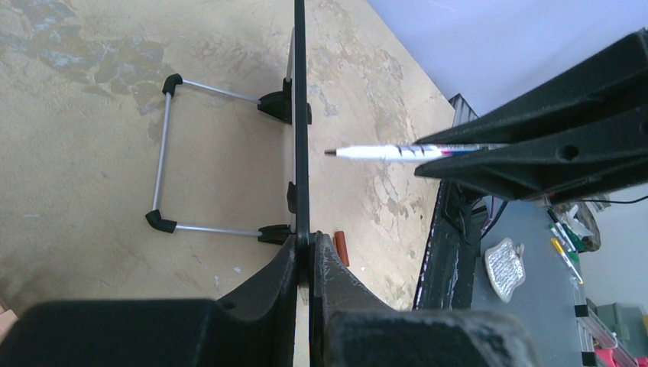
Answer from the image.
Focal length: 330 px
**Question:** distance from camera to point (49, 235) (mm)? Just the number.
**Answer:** 228

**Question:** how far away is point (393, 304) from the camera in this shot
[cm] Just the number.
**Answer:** 41.8

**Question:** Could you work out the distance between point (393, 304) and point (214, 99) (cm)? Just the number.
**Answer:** 32.7

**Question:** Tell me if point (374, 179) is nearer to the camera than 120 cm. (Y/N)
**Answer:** Y

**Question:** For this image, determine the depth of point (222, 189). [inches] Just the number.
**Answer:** 12.8

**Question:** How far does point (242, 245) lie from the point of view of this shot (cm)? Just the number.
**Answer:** 31.8

